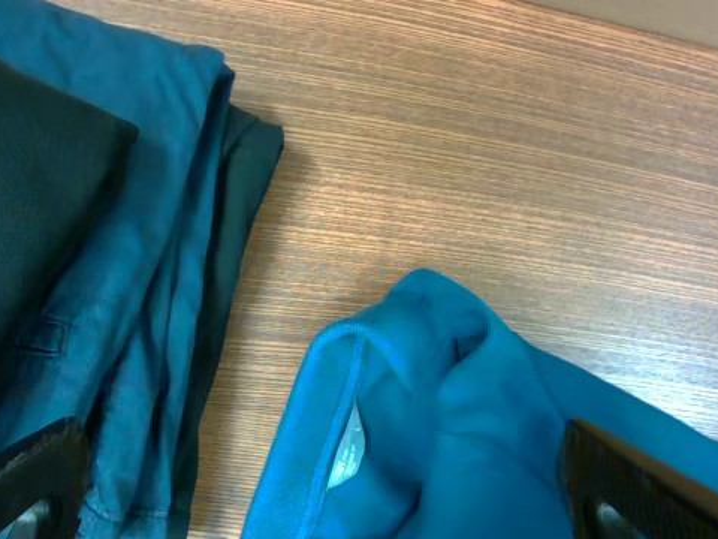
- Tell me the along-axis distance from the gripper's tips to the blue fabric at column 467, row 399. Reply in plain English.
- Moving straight along its axis, the tool tip reaches the level of the blue fabric at column 467, row 399 after 133 millimeters.
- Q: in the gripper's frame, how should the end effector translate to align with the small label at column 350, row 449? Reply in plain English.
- To face the small label at column 350, row 449 head-on, the hand should translate 14 millimeters to the right and 134 millimeters down.
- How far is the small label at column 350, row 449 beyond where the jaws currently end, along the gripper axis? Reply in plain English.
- Depth-wise, along the approach, the small label at column 350, row 449 lies in front of the fingers by 126 millimeters.
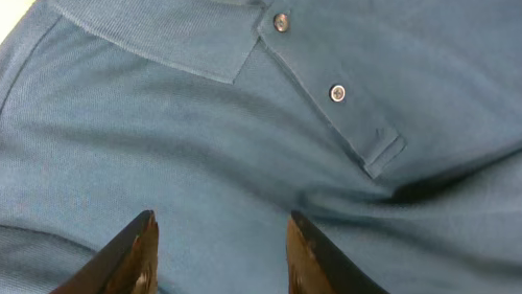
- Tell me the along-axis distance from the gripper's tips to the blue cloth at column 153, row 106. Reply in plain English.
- Moving straight along its axis, the tool tip reaches the level of the blue cloth at column 153, row 106 after 122 millimeters.
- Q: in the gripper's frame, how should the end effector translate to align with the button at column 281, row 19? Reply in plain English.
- To face the button at column 281, row 19 head-on, the hand should translate 38 millimeters to the right and 26 millimeters up.
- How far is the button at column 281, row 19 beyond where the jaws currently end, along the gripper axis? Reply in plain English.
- Depth-wise, along the approach, the button at column 281, row 19 lies in front of the fingers by 156 millimeters.
